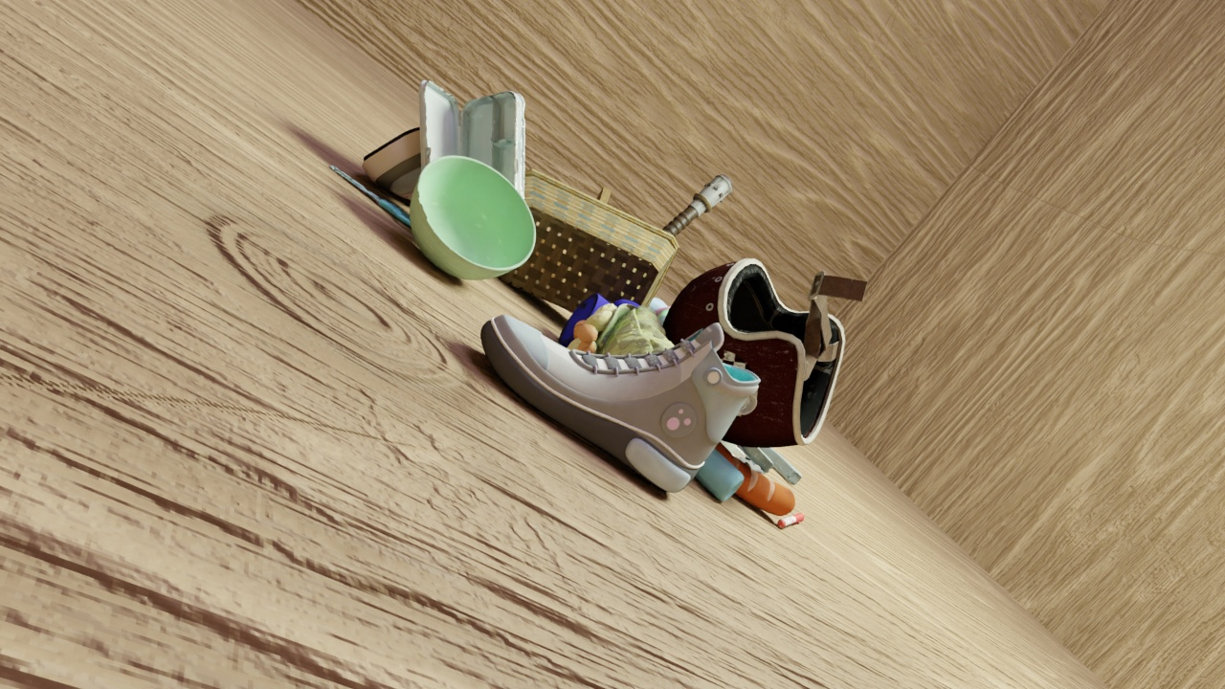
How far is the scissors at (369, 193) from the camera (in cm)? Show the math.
Edge pixels: (331, 165), (410, 225)
Actual size across the view ≈ 12.0 cm
Size in the image = √((410 − 331)² + (225 − 165)²) = 99 px
Focal length ≈ 880 px
Depth = focal length × actual size / size in the image = 880 × 12.0 / 99 = 106.7 cm
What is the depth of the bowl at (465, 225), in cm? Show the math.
Edge pixels: (410, 219), (534, 220)
Actual size across the view ≈ 14.2 cm
Size in the image = √((534 − 410)² + (220 − 219)²) = 124 px
Depth = focal length × actual size / size in the image = 880 × 14.2 / 124 = 100.8 cm
